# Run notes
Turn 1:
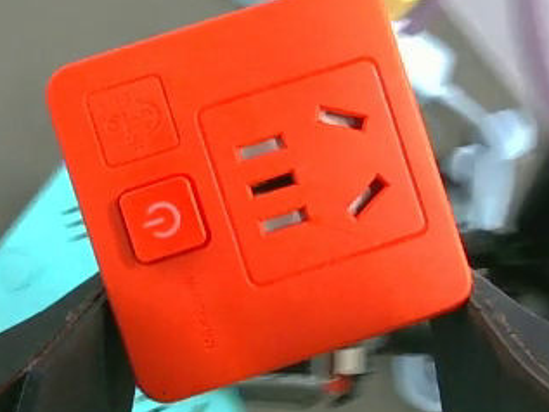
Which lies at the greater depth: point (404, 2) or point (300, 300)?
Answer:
point (404, 2)
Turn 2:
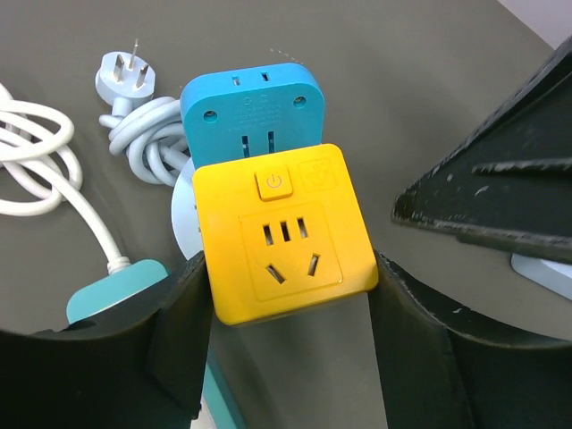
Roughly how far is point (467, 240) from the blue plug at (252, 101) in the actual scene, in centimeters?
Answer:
9.7 cm
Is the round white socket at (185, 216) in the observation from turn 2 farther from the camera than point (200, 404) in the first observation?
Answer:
no
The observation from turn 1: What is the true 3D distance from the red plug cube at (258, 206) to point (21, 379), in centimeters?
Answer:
4.4 cm
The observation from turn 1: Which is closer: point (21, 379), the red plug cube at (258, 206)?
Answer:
point (21, 379)
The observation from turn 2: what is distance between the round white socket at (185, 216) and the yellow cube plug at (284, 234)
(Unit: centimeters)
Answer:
7.8 cm
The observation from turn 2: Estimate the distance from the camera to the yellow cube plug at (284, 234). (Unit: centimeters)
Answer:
12.5 cm
